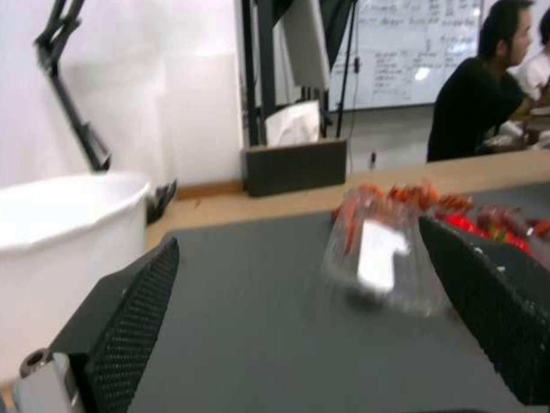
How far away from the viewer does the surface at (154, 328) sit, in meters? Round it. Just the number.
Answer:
0.10
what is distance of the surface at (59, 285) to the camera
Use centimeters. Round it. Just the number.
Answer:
22
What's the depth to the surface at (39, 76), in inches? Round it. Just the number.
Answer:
24
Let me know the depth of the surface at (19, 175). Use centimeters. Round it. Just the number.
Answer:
63
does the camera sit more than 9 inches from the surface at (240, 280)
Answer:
Yes.
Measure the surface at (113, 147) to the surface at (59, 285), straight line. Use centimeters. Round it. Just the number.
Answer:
50
